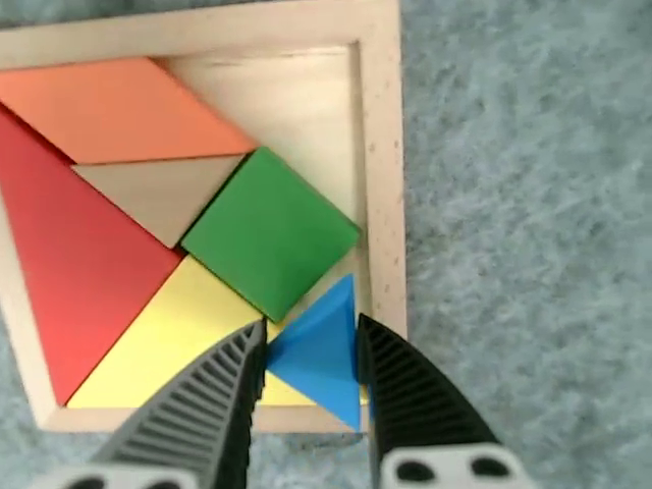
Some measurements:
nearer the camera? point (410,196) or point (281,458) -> point (410,196)
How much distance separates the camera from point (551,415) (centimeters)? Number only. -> 15.2
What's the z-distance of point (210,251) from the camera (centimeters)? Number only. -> 12.9
